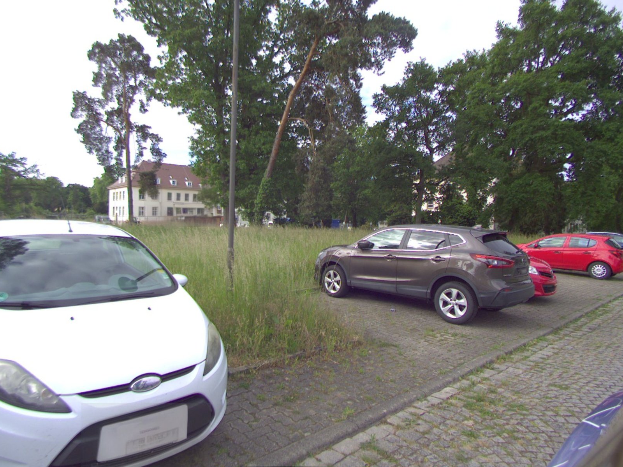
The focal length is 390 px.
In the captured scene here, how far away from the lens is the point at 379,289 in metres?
7.76

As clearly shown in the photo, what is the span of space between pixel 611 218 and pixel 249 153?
67847 mm

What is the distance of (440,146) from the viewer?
43736 millimetres

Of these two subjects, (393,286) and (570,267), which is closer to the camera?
(393,286)

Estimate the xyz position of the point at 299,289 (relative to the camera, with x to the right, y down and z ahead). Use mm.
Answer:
(-275, 1170, 8437)

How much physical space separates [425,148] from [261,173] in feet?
48.3

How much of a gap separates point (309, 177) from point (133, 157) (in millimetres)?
25472

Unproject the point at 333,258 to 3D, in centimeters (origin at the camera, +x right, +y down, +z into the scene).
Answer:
(47, 51, 839)

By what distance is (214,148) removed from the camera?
30.9 m

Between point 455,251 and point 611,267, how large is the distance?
411 inches

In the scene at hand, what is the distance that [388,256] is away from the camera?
7.40 meters

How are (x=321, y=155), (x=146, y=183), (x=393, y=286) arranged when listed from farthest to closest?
(x=146, y=183) > (x=321, y=155) > (x=393, y=286)

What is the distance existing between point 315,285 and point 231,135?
438 cm

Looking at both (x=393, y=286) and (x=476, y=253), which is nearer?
(x=476, y=253)

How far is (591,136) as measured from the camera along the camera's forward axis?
4681 cm

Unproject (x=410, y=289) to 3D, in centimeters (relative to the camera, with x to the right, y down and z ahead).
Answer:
(178, 97, 714)

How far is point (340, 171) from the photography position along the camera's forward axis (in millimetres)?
58235

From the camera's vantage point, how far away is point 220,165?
3299 centimetres

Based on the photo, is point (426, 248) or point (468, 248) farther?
point (426, 248)

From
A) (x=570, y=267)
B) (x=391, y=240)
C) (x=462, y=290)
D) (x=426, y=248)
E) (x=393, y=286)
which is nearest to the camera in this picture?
(x=462, y=290)

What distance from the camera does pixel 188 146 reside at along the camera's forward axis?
3532 centimetres

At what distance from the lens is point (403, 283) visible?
7.24 m

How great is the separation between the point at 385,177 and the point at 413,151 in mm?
9908
